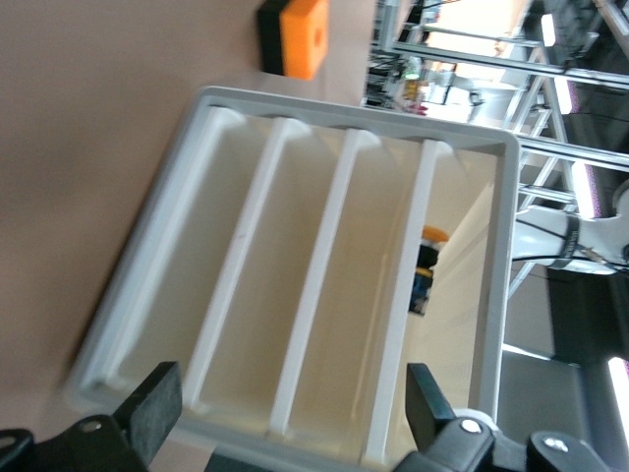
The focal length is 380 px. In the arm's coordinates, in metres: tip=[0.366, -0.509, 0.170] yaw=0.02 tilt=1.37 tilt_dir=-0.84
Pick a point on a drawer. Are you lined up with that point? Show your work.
Drawer: at (462, 296)
Spot straight below the gripper: left of the picture
Error right in the picture: about 0.168 m
Error up in the picture: about -0.162 m
Picture right, in the arm's axes = (cos(yaw), sin(yaw)) = (cos(0.02), sin(0.02)) = (1.000, 0.020)
Picture up, in the arm's axes = (-sin(yaw), cos(yaw)) = (-0.020, 1.000)
Move = error right * picture right + error up * picture up = 0.168 * (1.000, 0.020) + (-0.162) * (-0.020, 1.000) = (0.171, -0.159) m
Target = tip + move = (0.366, -0.509) + (0.171, -0.159) = (0.537, -0.668) m
Distance to move = sqrt(0.171^2 + (-0.159)^2) = 0.233 m
Lined up (within 0.02 m)? 0.233 >= 0.02, so no
